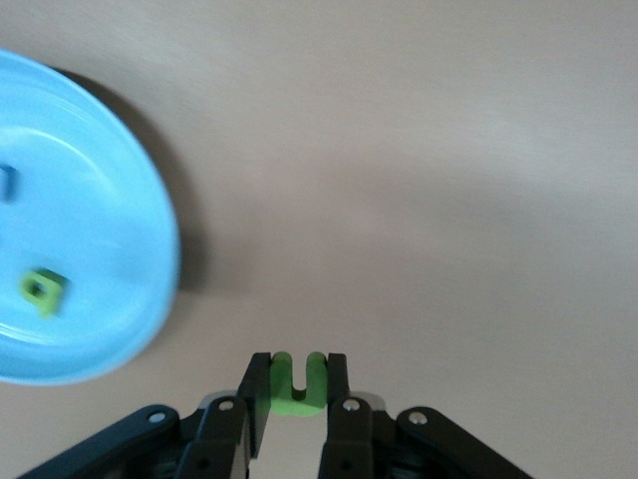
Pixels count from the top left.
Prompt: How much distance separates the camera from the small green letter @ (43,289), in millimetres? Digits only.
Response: 254

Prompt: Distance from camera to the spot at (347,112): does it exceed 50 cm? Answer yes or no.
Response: no

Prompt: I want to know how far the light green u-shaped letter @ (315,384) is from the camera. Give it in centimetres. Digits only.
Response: 14.9

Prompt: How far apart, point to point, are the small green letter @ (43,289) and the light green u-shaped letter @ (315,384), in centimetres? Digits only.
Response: 21.2

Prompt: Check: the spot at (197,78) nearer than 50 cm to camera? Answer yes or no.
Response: yes

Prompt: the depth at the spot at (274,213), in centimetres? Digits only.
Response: 24.6

